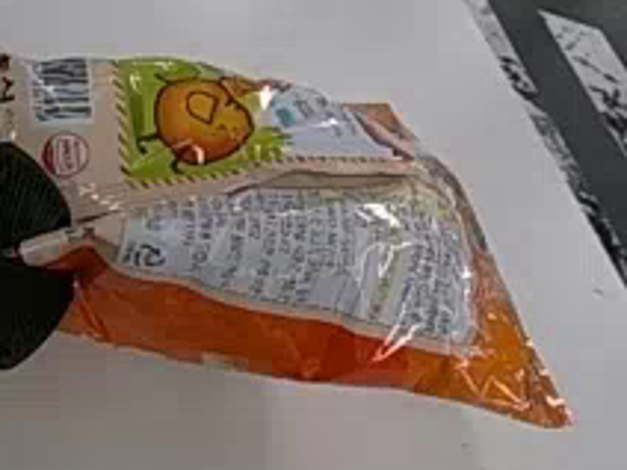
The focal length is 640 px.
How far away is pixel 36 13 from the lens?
34.8 centimetres

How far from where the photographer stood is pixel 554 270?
0.445 m

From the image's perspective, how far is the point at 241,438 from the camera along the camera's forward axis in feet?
0.881

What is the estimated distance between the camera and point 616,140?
2.422 metres

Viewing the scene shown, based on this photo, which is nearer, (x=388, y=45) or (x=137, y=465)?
(x=137, y=465)

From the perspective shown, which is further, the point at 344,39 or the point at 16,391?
the point at 344,39

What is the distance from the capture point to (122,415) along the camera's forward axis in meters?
0.250

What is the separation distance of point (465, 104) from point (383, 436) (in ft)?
0.984

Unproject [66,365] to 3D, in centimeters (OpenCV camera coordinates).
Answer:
(-9.9, 5.2, 24.9)

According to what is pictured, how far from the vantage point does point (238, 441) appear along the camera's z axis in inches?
10.51

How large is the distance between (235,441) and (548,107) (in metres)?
2.286

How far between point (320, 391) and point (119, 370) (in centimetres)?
9.5

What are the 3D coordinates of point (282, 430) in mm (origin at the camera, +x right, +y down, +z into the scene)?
(-14, 86, 280)

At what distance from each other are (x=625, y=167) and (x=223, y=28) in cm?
224.2

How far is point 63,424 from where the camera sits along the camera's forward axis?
0.236m

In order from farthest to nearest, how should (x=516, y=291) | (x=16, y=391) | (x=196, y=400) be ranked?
(x=516, y=291)
(x=196, y=400)
(x=16, y=391)

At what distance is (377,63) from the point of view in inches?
19.18
